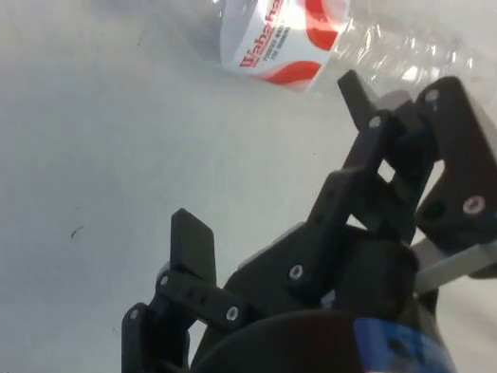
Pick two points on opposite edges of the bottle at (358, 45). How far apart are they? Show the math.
Real span ≈ 18.7 cm
Endpoints: (187, 38), (475, 51)
Span in pixels = sqrt((475 - 187)^2 + (51 - 38)^2) = 288 px
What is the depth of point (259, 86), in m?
0.388
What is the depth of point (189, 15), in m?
0.354
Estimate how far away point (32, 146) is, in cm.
41.2
